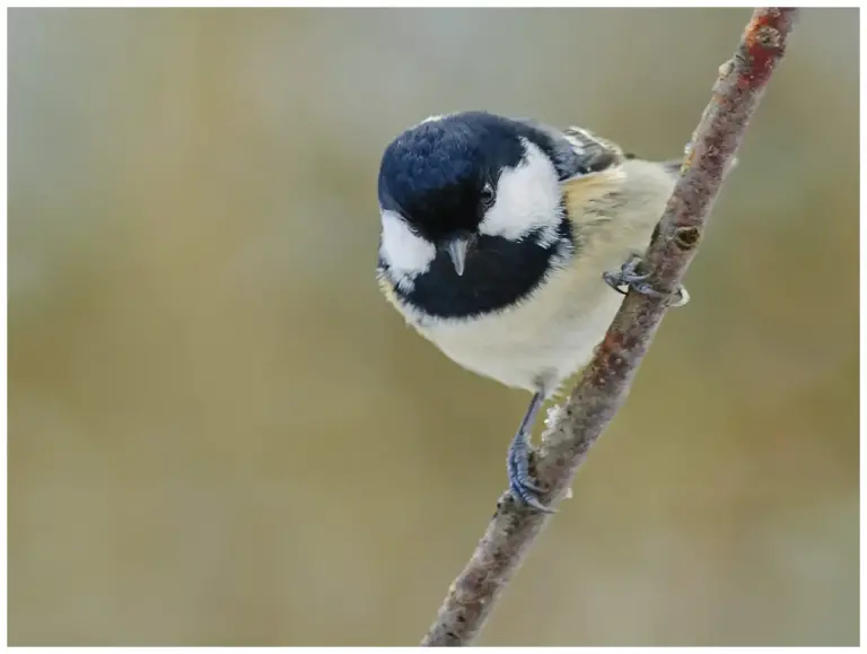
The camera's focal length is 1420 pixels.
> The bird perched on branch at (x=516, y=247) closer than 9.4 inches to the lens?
Yes
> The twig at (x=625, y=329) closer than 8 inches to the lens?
Yes
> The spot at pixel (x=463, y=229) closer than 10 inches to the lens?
Yes
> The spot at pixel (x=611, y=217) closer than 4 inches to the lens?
No
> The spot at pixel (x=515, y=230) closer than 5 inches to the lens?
No
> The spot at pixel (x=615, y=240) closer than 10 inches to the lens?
Yes
